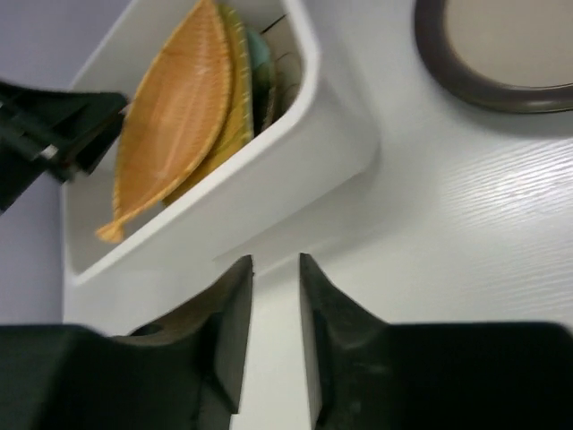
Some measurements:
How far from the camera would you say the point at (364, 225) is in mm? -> 354
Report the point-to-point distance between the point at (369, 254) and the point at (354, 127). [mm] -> 126
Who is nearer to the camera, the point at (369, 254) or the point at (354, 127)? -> point at (354, 127)
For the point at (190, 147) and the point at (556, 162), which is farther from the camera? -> point at (190, 147)
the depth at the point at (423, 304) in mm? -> 307
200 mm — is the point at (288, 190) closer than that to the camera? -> No
